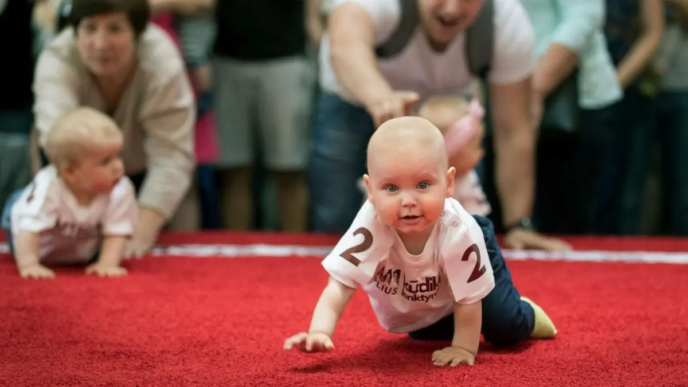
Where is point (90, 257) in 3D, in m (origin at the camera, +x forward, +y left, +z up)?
(2.90, 0.75, -0.19)

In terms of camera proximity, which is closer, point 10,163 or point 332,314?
point 332,314

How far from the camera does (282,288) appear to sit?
256 cm

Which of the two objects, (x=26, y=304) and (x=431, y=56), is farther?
(x=431, y=56)

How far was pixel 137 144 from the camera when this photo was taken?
3.41 m

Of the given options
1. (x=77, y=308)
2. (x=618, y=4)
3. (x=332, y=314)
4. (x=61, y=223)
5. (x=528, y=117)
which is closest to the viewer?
(x=332, y=314)

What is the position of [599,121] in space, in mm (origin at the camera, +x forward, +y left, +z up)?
(3775, -982, 276)

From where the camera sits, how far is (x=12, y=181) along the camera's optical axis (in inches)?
149

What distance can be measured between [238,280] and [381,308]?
37.0 inches

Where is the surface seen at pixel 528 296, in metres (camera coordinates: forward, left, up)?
(2.45, -0.46, -0.26)

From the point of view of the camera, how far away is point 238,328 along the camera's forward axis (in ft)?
6.66

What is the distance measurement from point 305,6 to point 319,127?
2.34 feet

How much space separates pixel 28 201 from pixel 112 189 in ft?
0.76

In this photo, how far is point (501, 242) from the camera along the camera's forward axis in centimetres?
344

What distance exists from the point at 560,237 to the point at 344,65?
129 centimetres

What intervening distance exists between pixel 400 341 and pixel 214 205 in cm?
231

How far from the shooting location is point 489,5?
2982 mm

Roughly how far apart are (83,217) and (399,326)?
1237mm

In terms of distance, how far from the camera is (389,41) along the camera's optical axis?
2.97 m

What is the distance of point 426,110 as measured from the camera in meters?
2.86

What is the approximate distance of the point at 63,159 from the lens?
267cm

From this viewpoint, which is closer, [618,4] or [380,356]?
[380,356]

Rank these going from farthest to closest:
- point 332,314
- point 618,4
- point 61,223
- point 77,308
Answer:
point 618,4 → point 61,223 → point 77,308 → point 332,314
